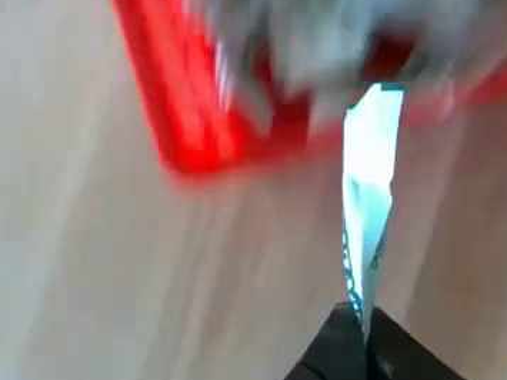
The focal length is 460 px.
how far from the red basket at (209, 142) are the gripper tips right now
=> Around 3.0 in, I'd say.
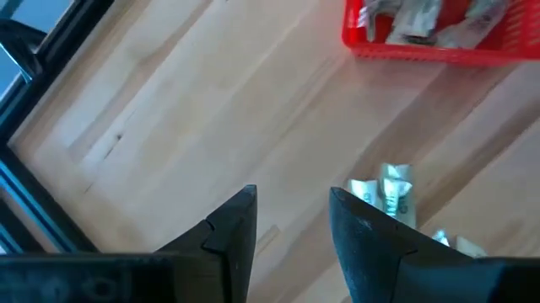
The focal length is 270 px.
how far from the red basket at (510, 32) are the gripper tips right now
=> Around 10.1 in, I'd say.
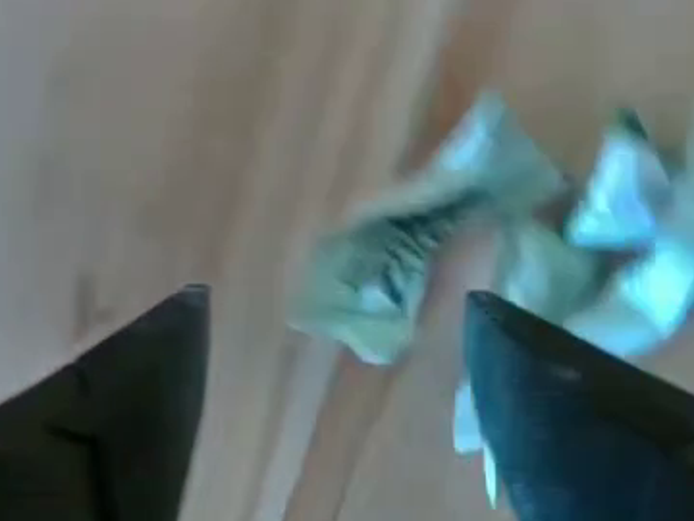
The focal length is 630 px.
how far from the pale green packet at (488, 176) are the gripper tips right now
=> Around 1.6 in, I'd say.
